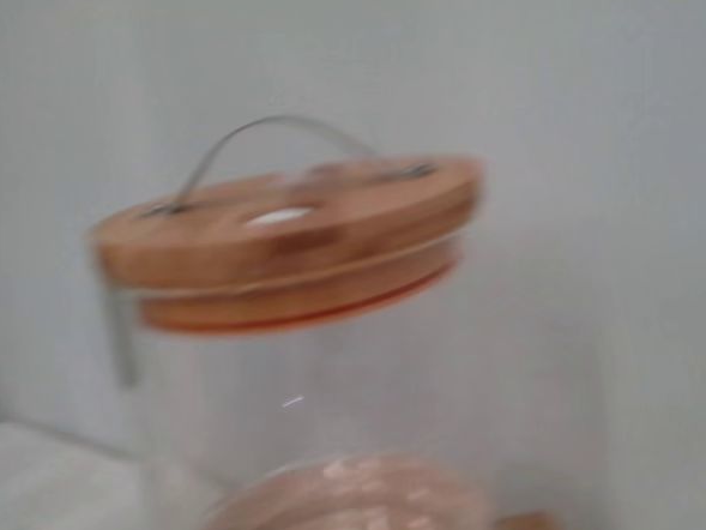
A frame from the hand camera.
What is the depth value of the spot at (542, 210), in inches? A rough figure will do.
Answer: 16 inches
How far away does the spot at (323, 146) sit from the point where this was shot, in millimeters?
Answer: 471 millimeters
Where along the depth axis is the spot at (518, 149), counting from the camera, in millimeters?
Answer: 402 millimeters
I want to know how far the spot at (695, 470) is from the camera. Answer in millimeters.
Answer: 404 millimeters
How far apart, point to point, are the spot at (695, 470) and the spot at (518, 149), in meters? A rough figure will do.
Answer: 0.20 meters
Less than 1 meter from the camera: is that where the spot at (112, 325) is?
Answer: yes
